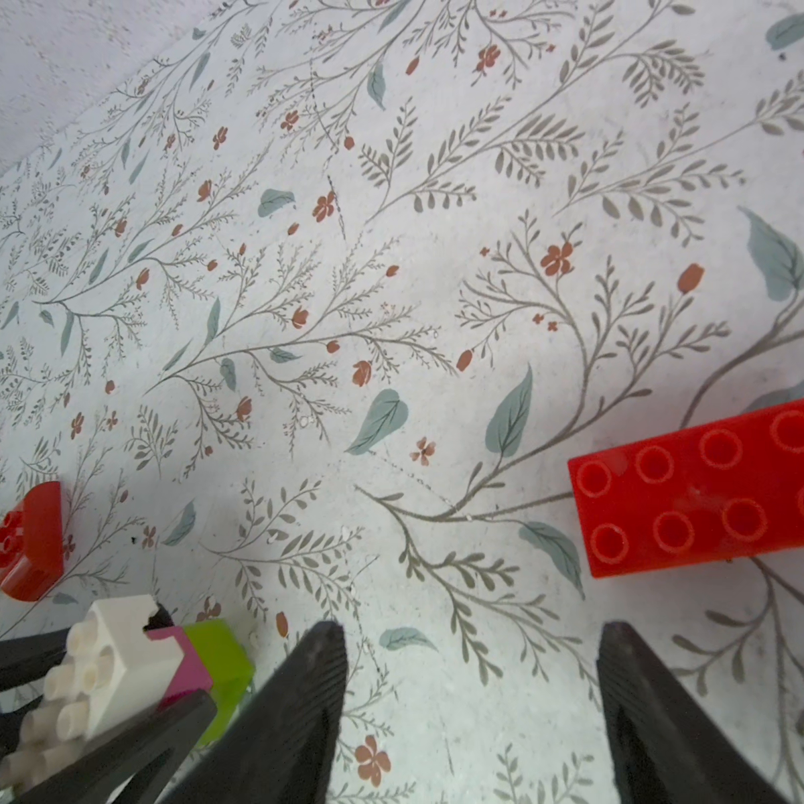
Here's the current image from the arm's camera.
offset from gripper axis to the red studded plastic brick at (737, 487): right 6.5 cm; up 1.9 cm
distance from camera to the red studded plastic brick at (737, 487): 11.0 cm
